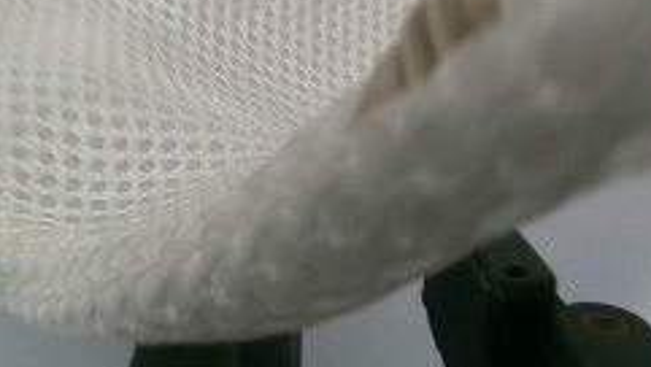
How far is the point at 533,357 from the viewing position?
0.080m

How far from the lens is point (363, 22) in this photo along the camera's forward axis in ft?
0.666

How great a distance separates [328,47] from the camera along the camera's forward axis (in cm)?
19.5

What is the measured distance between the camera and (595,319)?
77mm

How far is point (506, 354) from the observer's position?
8.0cm

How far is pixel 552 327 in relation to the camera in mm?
76

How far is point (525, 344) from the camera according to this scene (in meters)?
0.079
